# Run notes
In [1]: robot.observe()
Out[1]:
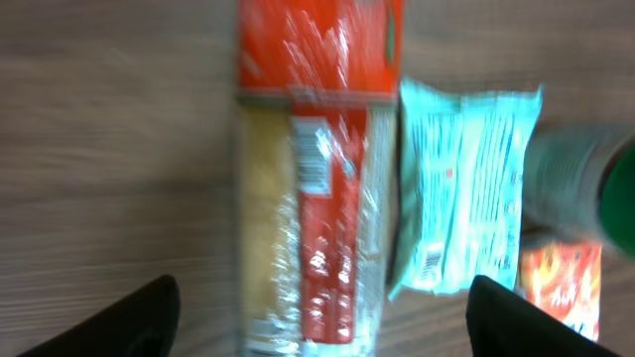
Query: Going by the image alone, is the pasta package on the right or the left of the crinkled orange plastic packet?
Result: Left.
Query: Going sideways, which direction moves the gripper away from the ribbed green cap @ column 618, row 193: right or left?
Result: Left.
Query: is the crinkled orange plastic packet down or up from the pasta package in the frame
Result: Down.
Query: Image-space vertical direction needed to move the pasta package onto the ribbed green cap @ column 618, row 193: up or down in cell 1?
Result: Down.
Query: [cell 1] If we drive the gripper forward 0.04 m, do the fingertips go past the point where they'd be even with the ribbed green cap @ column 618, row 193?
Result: No.
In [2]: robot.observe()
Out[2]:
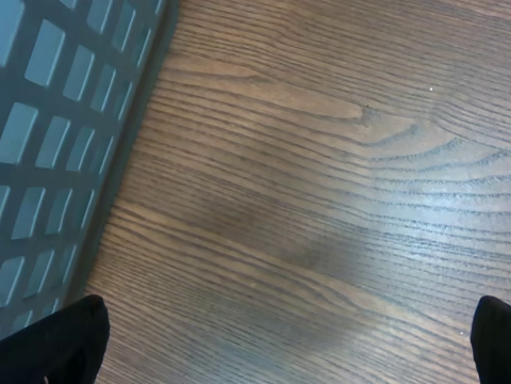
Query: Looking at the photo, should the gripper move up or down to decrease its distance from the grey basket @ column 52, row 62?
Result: Up.
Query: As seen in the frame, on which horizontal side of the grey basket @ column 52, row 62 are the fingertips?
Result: Right.
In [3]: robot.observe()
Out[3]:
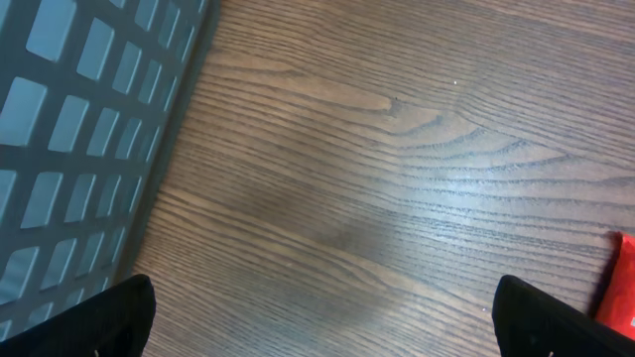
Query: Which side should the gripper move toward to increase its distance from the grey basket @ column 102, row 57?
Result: Right.
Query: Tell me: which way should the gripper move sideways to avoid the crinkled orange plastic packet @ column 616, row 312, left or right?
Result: Left.
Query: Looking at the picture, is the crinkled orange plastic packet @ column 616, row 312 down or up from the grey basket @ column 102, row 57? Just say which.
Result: Down.
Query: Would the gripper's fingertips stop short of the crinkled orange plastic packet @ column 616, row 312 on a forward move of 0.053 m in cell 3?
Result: Yes.
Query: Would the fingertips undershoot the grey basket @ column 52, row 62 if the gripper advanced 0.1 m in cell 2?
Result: No.
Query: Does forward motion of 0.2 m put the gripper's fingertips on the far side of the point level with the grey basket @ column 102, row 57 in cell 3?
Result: Yes.
